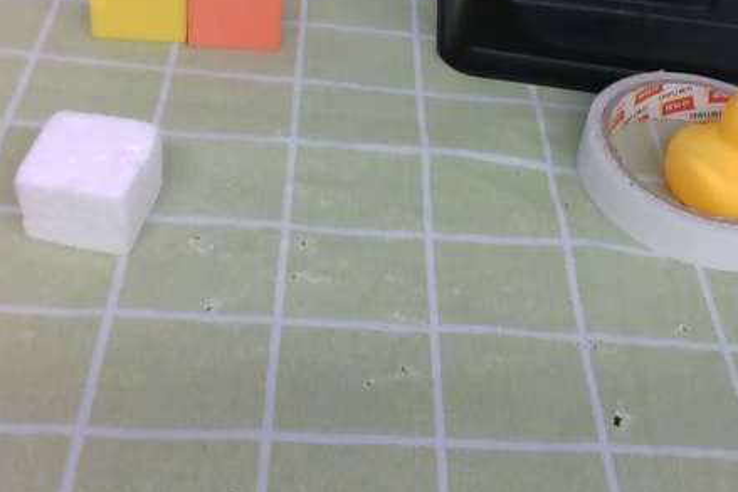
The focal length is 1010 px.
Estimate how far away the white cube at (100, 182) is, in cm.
32.5
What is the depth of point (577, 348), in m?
0.340
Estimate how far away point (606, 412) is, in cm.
32.2
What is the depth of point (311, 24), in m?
0.460
